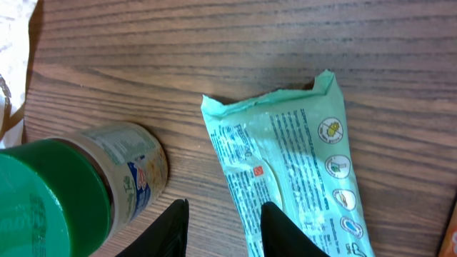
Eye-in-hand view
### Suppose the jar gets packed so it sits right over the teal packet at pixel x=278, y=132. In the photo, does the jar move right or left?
right

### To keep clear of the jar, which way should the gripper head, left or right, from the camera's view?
right

